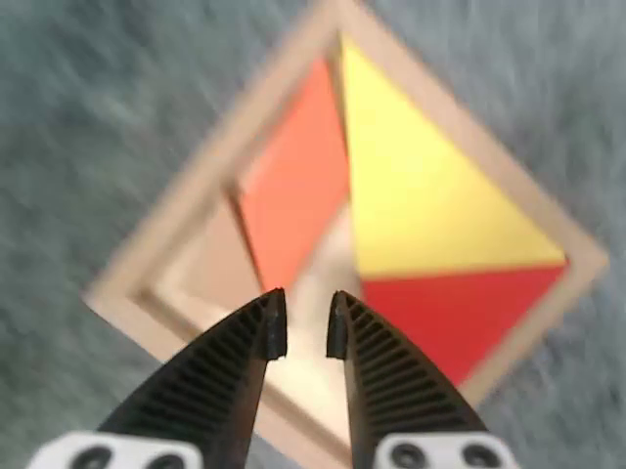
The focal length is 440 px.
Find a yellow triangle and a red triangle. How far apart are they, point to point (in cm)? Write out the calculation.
Yellow triangle: at (428, 214), depth: about 14.0 cm
Red triangle: at (457, 315), depth: about 14.6 cm
Gap across the image: about 3.5 cm
Depth gap = 14.6 - 14.0 = 0.6 cm
Distance = sqrt(gap across the image^2 + depth gap^2) = sqrt(3.5^2 + 0.6^2) = 3.6 cm
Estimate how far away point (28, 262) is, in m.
0.142
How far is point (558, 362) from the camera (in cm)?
16.0
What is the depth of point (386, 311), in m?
0.145
